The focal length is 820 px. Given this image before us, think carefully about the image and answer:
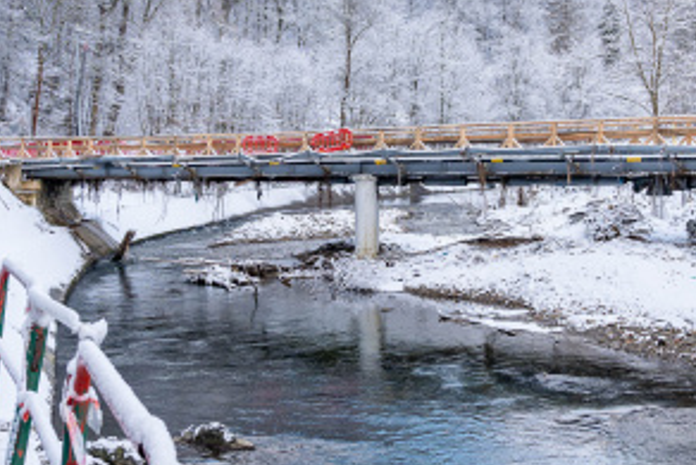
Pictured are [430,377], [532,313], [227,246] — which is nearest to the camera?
[430,377]

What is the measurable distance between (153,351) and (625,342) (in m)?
9.94

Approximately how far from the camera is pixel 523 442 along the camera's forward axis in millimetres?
11413

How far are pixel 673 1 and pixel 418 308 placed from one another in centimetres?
2111

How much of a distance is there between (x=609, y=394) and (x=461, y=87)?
4941 centimetres

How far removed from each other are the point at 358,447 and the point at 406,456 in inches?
29.6

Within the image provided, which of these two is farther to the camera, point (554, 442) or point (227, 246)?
point (227, 246)

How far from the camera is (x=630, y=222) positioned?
2980cm

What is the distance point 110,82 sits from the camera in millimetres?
45635

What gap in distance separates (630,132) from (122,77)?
98.6ft

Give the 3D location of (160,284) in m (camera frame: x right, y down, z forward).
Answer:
(-5.75, 1.57, 26.47)

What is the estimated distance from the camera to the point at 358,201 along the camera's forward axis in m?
29.4

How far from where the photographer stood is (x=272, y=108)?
56.6 meters

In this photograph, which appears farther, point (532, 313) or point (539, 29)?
point (539, 29)

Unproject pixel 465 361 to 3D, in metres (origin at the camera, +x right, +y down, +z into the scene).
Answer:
(2.39, 2.55, 16.41)

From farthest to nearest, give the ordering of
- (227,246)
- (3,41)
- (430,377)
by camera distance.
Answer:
1. (3,41)
2. (227,246)
3. (430,377)

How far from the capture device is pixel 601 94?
46083 mm

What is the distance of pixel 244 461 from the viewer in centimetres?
1059

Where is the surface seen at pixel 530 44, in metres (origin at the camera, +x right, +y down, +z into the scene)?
(14.64, -15.09, 63.35)

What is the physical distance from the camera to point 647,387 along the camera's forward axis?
553 inches

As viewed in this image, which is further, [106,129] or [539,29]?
[539,29]

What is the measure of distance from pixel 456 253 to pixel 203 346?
42.1 feet

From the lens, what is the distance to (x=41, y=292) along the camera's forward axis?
14.9 ft
